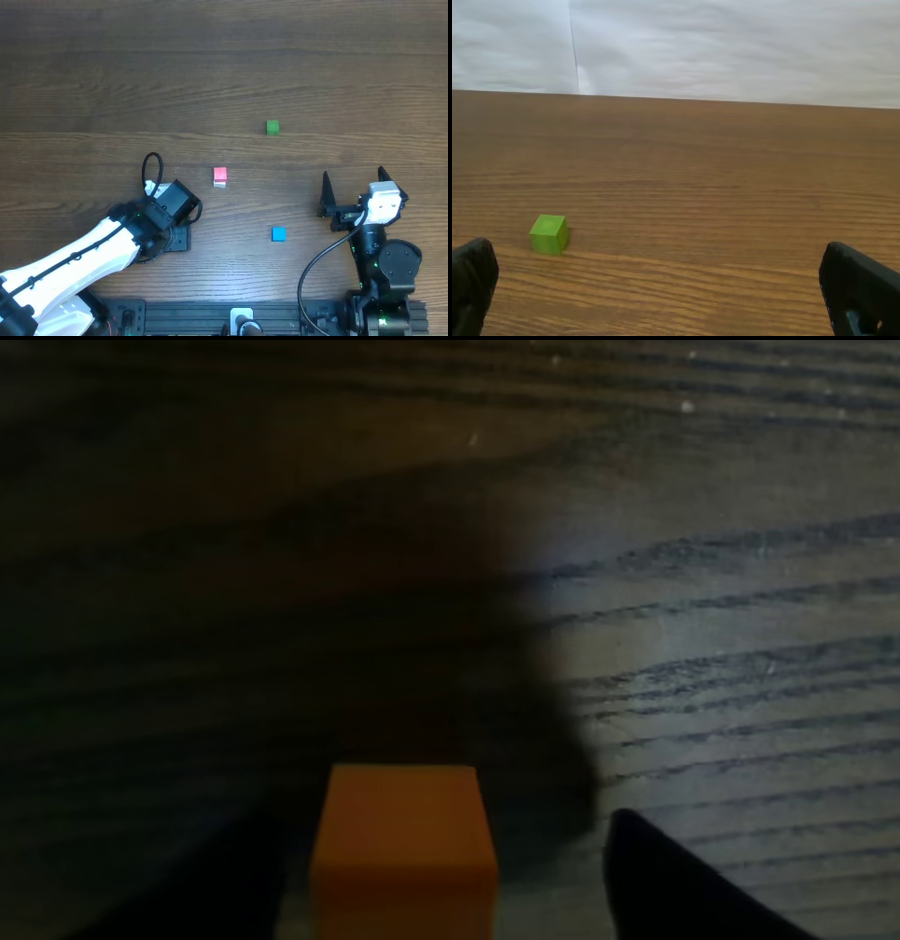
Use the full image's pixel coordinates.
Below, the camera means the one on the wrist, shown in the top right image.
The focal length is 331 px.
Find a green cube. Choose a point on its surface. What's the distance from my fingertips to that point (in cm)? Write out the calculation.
Where the fingertips would meet: pixel (660, 255), depth ≈ 9.8 cm
Green cube: pixel (550, 234), depth ≈ 30.5 cm
Ahead = object depth - fingertip depth = 30.5 - 9.8 = 20.7 cm
Right of the fingertips ≈ -10.0 cm
Down from the fingertips ≈ 4.2 cm
Distance = sqrt(ahead^2 + right^2 + down^2) = sqrt(20.7^2 + (-10.0)^2 + 4.2^2) = 23.4 cm
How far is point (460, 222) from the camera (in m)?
0.355
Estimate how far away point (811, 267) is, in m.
0.305
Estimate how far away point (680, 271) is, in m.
0.301
